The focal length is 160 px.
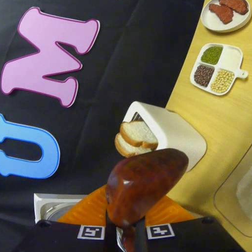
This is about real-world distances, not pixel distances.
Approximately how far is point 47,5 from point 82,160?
721 mm

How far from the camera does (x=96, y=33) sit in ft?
1.488

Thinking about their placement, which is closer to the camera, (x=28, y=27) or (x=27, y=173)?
(x=28, y=27)

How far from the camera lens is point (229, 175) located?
300mm

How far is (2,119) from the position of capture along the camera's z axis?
464mm

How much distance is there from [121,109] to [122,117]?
3.8 centimetres

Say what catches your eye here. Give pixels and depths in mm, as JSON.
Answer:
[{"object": "plate", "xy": [225, 12], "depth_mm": 278}]

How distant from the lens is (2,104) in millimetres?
446

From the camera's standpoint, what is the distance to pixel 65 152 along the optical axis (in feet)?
1.967

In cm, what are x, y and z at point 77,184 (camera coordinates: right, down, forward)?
(-22.4, 31.6, 66.8)

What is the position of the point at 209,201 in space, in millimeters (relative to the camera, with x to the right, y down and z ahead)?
(216, 230, 326)

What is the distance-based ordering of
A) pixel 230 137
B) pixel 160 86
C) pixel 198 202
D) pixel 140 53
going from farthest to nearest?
pixel 160 86, pixel 140 53, pixel 198 202, pixel 230 137

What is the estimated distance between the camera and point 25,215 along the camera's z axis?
0.568m

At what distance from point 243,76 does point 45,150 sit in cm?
70.6

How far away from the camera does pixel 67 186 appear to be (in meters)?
0.650

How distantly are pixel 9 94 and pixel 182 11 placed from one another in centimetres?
83.5

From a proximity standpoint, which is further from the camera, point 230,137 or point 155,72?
point 155,72

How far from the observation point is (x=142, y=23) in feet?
1.583
